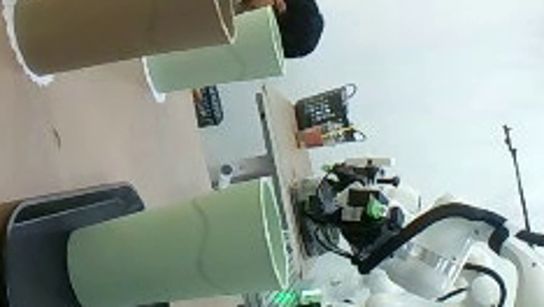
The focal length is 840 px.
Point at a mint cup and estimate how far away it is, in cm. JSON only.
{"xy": [217, 245], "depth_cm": 60.0}
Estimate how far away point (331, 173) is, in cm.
292.3
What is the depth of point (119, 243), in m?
0.619
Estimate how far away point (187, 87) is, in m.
1.000
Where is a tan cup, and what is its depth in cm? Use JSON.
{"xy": [154, 3], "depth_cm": 57.7}
